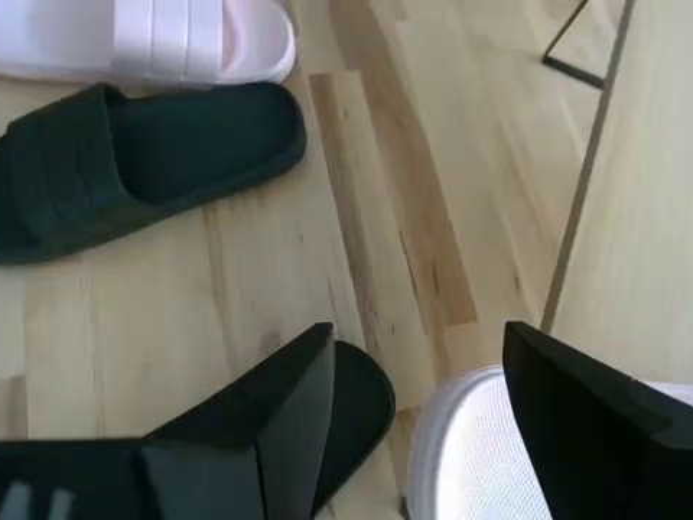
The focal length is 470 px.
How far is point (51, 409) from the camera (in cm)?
29.2
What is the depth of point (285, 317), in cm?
33.3
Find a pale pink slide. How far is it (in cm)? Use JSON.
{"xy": [149, 42], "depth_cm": 32.4}
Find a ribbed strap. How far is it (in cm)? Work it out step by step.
Pixel: (75, 202)
Edge pixels: (57, 101), (94, 236)
Size in the image = sqrt((94 - 57)^2 + (236 - 101)^2) = 140 px
True size ≈ 8.8 cm
Depth = focal length * true size / size in the image = 470 * 8.8 / 140 = 29.5 cm
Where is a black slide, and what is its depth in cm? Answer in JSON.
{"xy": [107, 161], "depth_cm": 28.2}
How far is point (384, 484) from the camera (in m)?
0.31
